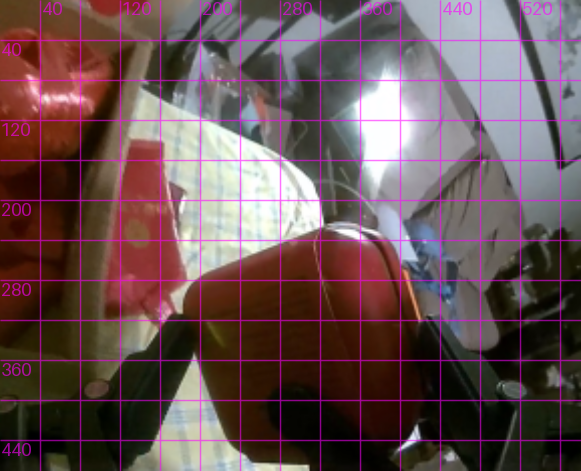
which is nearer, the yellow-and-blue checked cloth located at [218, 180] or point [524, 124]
the yellow-and-blue checked cloth located at [218, 180]
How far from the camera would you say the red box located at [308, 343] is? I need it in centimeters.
9.5 cm
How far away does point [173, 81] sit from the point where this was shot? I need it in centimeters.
68.7 cm
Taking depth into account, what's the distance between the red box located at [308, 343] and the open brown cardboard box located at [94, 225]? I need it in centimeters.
10.9 cm
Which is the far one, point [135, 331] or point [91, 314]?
point [135, 331]
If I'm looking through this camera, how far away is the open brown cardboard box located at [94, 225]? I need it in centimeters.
13.9 cm
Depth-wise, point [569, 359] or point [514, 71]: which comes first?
point [514, 71]
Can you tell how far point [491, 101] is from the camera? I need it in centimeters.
131.5 cm
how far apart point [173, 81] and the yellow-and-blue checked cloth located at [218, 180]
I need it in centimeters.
44.6 cm
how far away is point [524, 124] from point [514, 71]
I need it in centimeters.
37.9 cm
